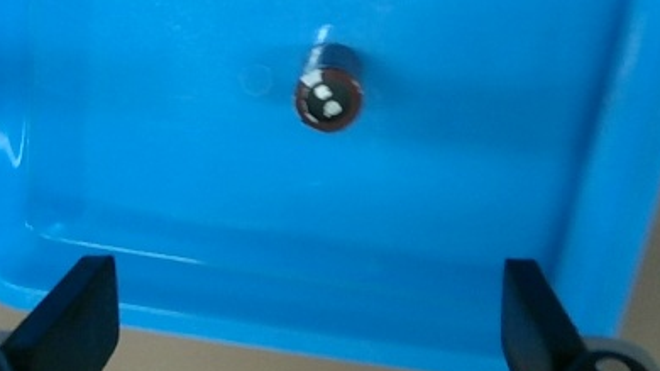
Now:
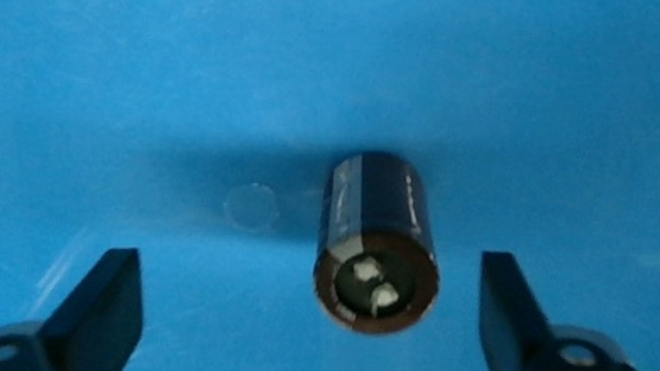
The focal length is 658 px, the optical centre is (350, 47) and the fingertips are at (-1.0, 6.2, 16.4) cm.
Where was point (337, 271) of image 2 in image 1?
[306, 92]
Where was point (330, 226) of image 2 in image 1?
[304, 73]
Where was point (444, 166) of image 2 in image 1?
[374, 53]
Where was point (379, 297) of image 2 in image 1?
[329, 108]
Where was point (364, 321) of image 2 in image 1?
[321, 122]
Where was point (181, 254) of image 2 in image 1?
[212, 106]
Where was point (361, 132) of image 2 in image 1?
[325, 32]
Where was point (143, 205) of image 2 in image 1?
[191, 77]
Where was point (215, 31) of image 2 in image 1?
out of view
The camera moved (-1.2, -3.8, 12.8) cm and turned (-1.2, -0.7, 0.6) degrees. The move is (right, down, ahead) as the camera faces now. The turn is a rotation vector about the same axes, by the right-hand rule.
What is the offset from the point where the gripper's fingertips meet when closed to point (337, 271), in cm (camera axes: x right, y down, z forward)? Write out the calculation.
Same point in image 1: (306, 92)
Lens distortion: small
With the camera's turn undone = (306, 92) rotated by (1.2, 0.7, -0.6) degrees = (315, 79)
Parallax in y = 79 - 271 = -192 px
Pixels from centre = 79 - 47 = 32 px
Depth = (focal length · move down - pixels from centre · move ahead) / parallax = (658 · (-3.8) - 32 · 12.8) / (-192) = (-2500.4 - 409.6) / (-192) = -2910 / (-192) = 15.2 cm
Right of the camera = (x - centre x) · depth / focal length = (337 - 350) · 15.2 / 658 = -0.3 cm
Down from the camera = (y - centre y) · depth / focal length = (271 - 47) · 15.2 / 658 = 5.2 cm
From the fingertips = (right, down, depth) - fingertips = (-0.3, 5.2, 15.2) - (-1.0, 6.2, 16.4) = (0.7, -1.0, -1.2) cm
If I closed now, would that point be between the fingertips? maybe
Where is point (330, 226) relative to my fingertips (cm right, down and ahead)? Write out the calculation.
Same point in image 1: (304, 73)
Lens distortion: small
With the camera's turn undone = (304, 73) rotated by (1.2, 0.7, -0.6) degrees = (312, 60)
Parallax in y = 60 - 226 = -166 px
Pixels from centre = 60 - 47 = 13 px
Depth = (focal length · move down - pixels from centre · move ahead) / parallax = (658 · (-3.8) - 13 · 12.8) / (-166) = (-2500.4 - 166.4) / (-166) = -2666.8 / (-166) = 16.1 cm
Right of the camera = (x - centre x) · depth / focal length = (330 - 350) · 16.1 / 658 = -0.5 cm
Down from the camera = (y - centre y) · depth / focal length = (226 - 47) · 16.1 / 658 = 4.4 cm
From the fingertips = (right, down, depth) - fingertips = (-0.5, 4.4, 16.1) - (-1.0, 6.2, 16.4) = (0.5, -1.8, -0.3) cm
If I closed now, would that point be between the fingertips? no
